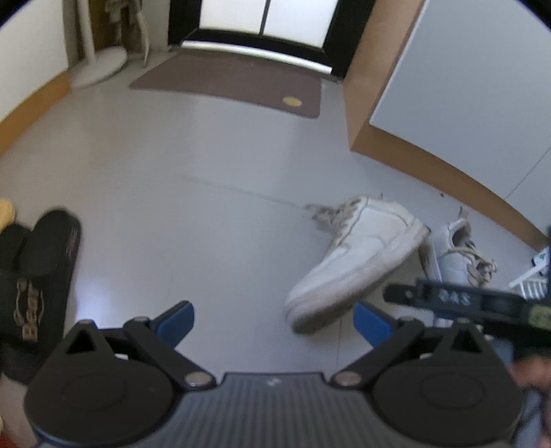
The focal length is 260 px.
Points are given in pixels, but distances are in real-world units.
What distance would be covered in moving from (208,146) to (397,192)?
1.365 ft

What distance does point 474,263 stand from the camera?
1.024 ft

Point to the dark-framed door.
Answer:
(265, 20)

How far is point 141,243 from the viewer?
0.337m

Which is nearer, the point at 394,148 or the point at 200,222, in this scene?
the point at 200,222

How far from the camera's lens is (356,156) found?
550 mm

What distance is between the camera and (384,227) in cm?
32.1

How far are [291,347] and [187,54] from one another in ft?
3.449

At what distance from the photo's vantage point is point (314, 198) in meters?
0.445

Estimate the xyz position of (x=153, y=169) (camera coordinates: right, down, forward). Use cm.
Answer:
(-21.8, -13.3, 41.6)

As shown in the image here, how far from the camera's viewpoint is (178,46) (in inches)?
30.28

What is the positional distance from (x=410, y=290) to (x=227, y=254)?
9.97 inches

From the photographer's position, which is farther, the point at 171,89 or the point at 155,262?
the point at 171,89

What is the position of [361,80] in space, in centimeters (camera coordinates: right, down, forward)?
(24.3, -44.6, 57.3)

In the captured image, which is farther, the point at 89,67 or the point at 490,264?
the point at 89,67

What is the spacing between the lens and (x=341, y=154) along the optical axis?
0.541 metres

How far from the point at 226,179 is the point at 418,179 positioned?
47.6 centimetres

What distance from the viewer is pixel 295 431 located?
0.040 meters
